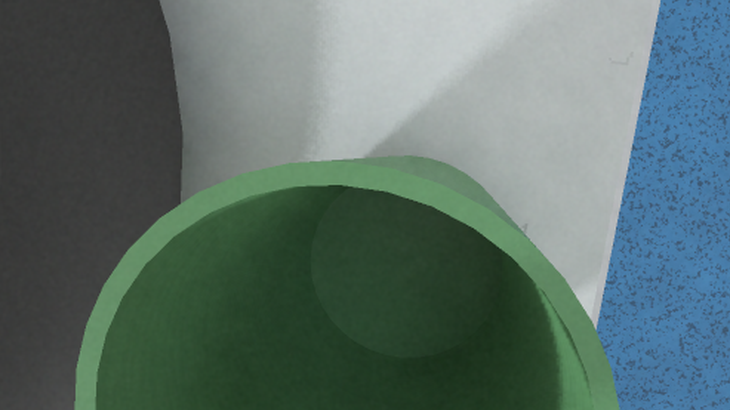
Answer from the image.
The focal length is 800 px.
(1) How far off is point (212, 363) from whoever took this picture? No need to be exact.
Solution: 0.14 meters
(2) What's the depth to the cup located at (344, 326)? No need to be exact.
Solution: 0.19 meters
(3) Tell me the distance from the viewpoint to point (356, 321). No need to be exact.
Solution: 0.19 meters
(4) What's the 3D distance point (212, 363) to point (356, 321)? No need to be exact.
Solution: 0.05 meters
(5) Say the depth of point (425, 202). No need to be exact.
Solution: 0.10 meters
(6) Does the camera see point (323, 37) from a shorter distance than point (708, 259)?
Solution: yes
